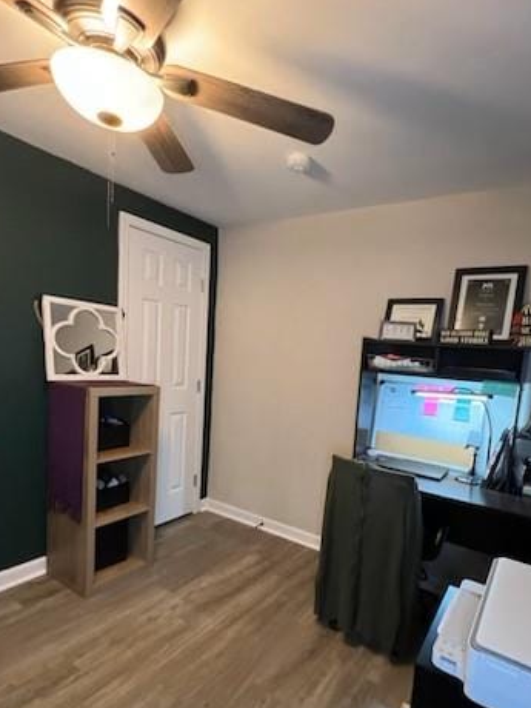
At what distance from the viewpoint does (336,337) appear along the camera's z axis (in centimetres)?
280

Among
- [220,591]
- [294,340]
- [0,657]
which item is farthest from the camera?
[294,340]

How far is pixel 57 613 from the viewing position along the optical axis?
2.02 metres

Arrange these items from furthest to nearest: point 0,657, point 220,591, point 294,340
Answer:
point 294,340 > point 220,591 > point 0,657

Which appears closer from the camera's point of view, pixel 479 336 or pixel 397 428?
pixel 479 336

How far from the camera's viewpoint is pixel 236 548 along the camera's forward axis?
8.94 feet

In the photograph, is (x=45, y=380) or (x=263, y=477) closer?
(x=45, y=380)

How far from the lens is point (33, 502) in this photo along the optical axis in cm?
238

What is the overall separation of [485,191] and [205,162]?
4.97 feet

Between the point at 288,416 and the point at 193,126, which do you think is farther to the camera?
the point at 288,416

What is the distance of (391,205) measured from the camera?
8.62 ft

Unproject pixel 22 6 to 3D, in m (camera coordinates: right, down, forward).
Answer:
(-0.57, -0.81, 1.16)

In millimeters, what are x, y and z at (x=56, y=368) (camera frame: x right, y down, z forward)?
(-1161, 102, 2448)

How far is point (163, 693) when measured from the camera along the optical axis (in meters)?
1.53

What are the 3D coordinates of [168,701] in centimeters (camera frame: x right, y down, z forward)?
(-38, 135, 149)

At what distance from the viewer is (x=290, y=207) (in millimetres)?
2834

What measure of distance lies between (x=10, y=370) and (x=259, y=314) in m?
1.61

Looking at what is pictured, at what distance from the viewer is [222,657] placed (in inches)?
67.5

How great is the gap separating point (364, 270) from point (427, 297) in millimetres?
464

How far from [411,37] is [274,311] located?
6.34ft

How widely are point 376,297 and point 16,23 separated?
1988 mm

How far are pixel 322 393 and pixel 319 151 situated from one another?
1.45 metres

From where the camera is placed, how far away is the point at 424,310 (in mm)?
2426
